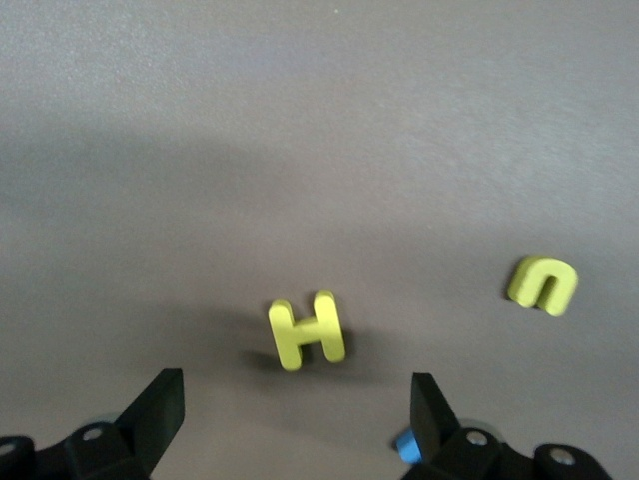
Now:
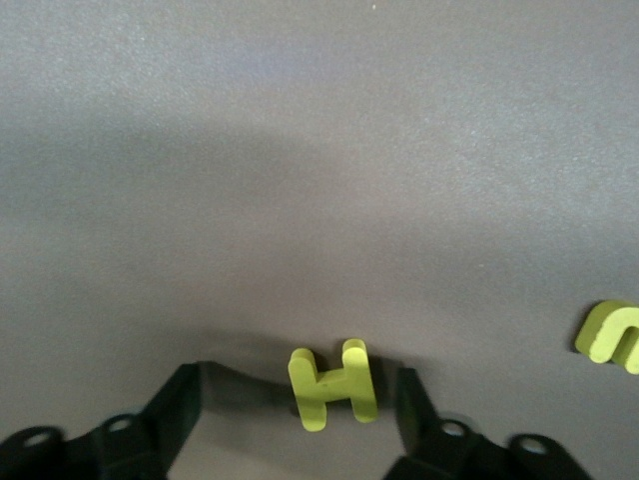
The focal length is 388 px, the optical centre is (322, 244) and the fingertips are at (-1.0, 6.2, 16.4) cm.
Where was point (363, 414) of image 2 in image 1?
[333, 354]
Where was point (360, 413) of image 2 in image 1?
[330, 353]
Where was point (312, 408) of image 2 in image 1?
[289, 349]
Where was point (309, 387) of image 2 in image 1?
[286, 331]
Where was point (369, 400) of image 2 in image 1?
[338, 341]
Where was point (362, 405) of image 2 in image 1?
[332, 346]
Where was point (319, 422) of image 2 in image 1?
[295, 361]
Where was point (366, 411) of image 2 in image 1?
[336, 351]
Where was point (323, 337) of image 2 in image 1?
[298, 289]
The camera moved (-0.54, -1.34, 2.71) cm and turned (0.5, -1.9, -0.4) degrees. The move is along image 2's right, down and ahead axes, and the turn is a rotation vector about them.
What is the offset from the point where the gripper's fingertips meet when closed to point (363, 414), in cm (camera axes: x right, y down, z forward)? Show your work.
Same point in image 1: (333, 354)
Lens distortion: small
Without the rotation = (333, 354) rotated by (-0.5, 1.9, 0.4) degrees = (345, 358)
Parallax in y = 358 − 414 = -56 px
Pixels from centre = 358 − 244 = 114 px
Depth = (focal length × move down − pixels from centre × move ahead) ÷ parallax = (388 × (-1.34) − 114 × 2.71) ÷ (-56) = (-519.92 − 308.94) ÷ (-56) = -828.86 ÷ (-56) = 14.8 cm
Right of the camera = (x − centre x) × depth ÷ focal length = (363 − 322) × 14.8 ÷ 388 = 1.6 cm
Down from the camera = (y − centre y) × depth ÷ focal length = (414 − 244) × 14.8 ÷ 388 = 6.5 cm
Offset = (right, down, depth) − fingertips = (1.6, 6.5, 14.8) − (-1.0, 6.2, 16.4) = (2.6, 0.3, -1.6) cm
Would closing now pinch that exact spot? maybe
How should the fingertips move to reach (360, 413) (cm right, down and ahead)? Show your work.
Same point in image 1: (330, 353)
Lens distortion: small
Without the rotation = (330, 353) rotated by (-0.5, 1.9, 0.4) degrees = (342, 357)
Parallax in y = 357 − 413 = -56 px
Pixels from centre = 357 − 244 = 113 px
Depth = (focal length × move down − pixels from centre × move ahead) ÷ parallax = (388 × (-1.34) − 113 × 2.71) ÷ (-56) = (-519.92 − 306.23) ÷ (-56) = -826.15 ÷ (-56) = 14.8 cm
Right of the camera = (x − centre x) × depth ÷ focal length = (360 − 322) × 14.8 ÷ 388 = 1.4 cm
Down from the camera = (y − centre y) × depth ÷ focal length = (413 − 244) × 14.8 ÷ 388 = 6.4 cm
Offset = (right, down, depth) − fingertips = (1.4, 6.4, 14.8) − (-1.0, 6.2, 16.4) = (2.4, 0.2, -1.6) cm
Would closing now pinch that exact spot? maybe
